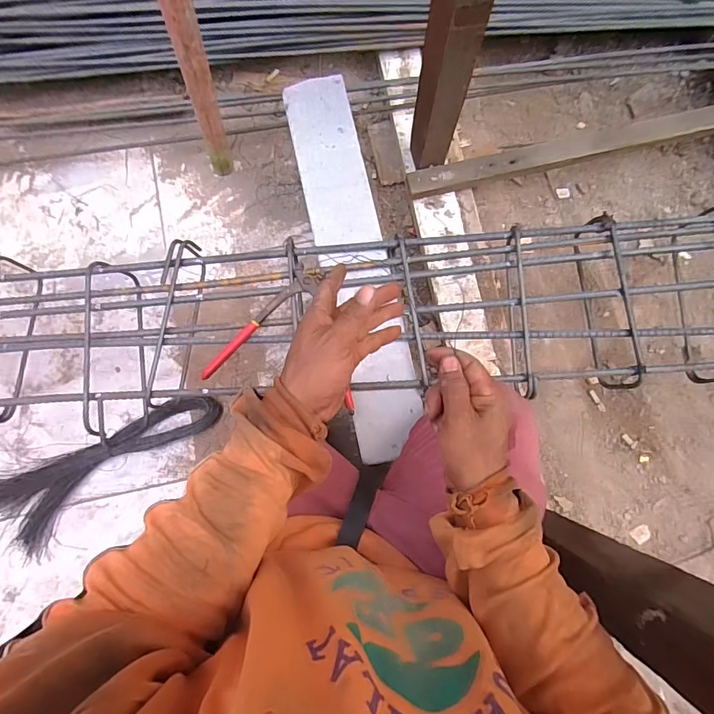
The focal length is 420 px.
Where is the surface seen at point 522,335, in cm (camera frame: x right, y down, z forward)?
(22.8, -2.9, 58.2)

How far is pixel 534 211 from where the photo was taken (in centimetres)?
88.1

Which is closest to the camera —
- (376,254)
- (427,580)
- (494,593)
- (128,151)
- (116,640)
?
(116,640)

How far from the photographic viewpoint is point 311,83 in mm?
677

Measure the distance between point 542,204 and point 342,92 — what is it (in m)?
0.47

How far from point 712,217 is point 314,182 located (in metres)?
0.59

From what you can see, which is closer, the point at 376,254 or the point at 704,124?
the point at 376,254

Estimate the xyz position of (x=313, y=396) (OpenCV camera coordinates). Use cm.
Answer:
(-3.4, 3.1, 33.5)

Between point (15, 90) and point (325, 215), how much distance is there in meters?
0.75

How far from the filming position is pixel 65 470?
0.76 meters

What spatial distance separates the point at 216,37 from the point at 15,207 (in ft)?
1.75

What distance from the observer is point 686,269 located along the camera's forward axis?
2.823 ft

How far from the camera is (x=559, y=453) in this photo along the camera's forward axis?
784 mm

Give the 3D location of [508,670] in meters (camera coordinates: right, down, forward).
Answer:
(0.114, 0.237, 0.320)

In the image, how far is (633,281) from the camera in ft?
2.87

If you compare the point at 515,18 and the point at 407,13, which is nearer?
the point at 407,13

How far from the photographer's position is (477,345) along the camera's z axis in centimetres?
75.0

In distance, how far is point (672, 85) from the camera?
91.8 cm

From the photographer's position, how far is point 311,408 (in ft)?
1.11

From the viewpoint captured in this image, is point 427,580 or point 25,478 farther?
point 25,478

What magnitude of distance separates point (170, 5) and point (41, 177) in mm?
553

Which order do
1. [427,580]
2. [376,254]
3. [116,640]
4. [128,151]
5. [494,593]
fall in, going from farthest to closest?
[128,151] > [376,254] > [427,580] > [494,593] > [116,640]

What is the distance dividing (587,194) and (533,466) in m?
0.68
